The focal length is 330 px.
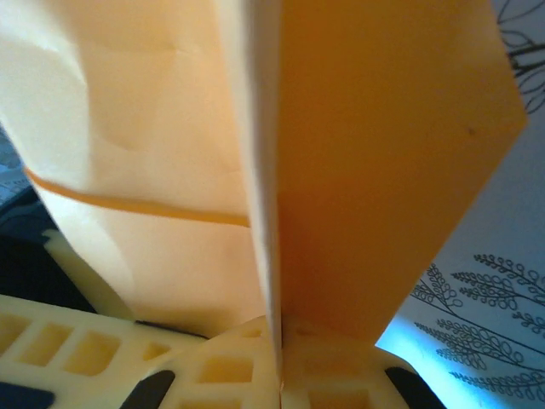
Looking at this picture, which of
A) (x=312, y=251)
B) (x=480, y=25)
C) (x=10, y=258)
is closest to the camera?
(x=480, y=25)

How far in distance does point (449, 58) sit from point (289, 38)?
0.03m

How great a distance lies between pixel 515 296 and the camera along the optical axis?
0.213 ft

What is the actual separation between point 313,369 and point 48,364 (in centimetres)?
5.9

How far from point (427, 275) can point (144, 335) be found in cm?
7.3

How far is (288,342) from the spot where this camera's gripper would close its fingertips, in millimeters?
21

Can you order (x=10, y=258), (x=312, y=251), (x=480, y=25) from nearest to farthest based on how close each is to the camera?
1. (x=480, y=25)
2. (x=312, y=251)
3. (x=10, y=258)

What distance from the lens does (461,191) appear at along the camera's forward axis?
0.218 ft

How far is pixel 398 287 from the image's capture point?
0.08 meters

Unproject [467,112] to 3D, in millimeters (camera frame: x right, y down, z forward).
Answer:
(35, -17, 60)

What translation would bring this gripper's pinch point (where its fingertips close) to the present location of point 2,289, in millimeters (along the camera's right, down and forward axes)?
(-90, -8, 14)

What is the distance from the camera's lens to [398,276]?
0.258ft

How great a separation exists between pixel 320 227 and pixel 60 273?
85mm

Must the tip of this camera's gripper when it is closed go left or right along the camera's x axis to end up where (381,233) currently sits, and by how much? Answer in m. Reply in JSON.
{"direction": "right", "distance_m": 0.022}

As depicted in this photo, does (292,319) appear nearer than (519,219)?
No

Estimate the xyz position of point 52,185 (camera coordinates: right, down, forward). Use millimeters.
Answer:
(-48, -4, 71)

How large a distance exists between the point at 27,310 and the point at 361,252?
0.270 ft

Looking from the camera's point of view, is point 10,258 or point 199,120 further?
point 10,258

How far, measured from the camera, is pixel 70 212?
0.07 metres

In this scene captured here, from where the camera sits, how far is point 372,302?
0.08 meters

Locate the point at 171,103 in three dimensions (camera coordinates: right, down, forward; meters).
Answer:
(-0.019, -0.019, 0.062)

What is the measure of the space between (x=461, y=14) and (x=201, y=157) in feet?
0.17

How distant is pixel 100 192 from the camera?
0.07m

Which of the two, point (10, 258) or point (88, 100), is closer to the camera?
point (88, 100)

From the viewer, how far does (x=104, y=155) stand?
0.07 meters

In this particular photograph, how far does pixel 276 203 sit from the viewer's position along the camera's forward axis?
7.1 centimetres
